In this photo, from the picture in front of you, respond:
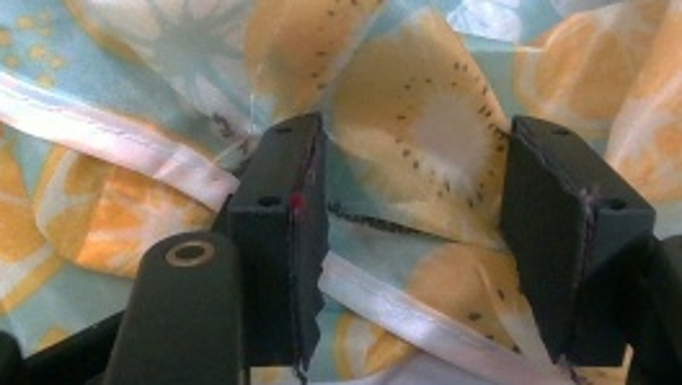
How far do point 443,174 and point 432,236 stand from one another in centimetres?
1.1

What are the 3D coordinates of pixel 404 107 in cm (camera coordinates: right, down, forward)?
(1.0, -1.4, 8.8)

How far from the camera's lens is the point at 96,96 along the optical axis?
0.078 m

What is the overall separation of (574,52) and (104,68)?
0.084 metres

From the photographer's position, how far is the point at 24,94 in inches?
2.96

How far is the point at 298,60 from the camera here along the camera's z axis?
8.2 cm

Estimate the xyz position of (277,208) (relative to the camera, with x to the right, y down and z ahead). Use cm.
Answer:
(-0.8, 0.2, 7.1)

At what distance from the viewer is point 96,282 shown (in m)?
0.083

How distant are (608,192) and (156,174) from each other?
63mm

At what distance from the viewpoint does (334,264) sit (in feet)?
0.301

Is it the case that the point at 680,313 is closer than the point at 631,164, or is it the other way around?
the point at 680,313

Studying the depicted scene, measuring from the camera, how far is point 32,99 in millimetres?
76

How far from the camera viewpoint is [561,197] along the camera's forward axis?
0.078m

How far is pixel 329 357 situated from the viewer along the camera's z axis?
0.089 metres

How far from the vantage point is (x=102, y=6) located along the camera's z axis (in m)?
0.073

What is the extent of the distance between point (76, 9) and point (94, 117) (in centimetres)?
1.5

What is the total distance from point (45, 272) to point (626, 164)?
93 mm

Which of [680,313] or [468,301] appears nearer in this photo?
[680,313]

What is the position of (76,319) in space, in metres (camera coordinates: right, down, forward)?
(-0.037, 0.017, 0.081)
